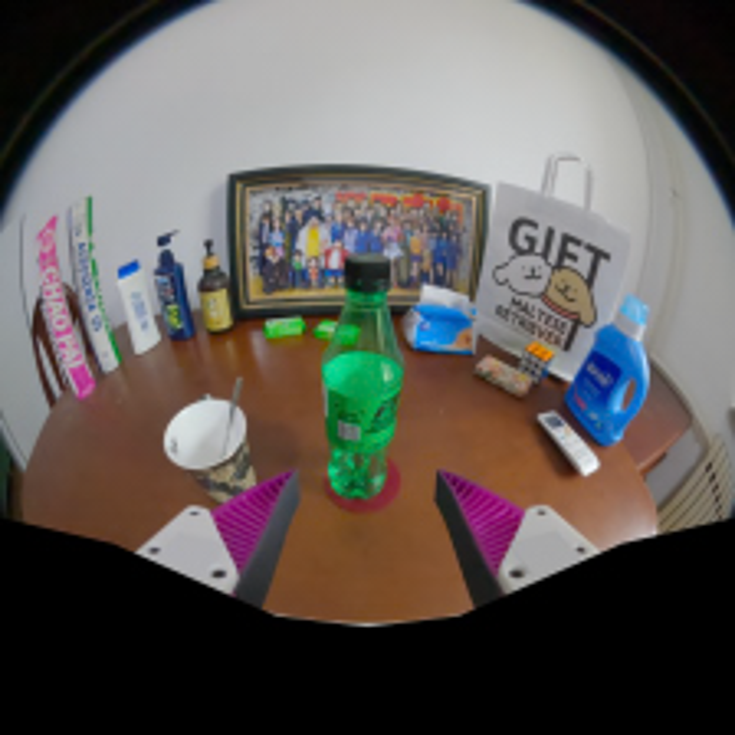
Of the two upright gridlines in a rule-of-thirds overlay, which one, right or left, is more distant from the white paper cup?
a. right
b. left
a.
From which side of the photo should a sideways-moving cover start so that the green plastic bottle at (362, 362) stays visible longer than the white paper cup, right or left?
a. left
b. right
a.
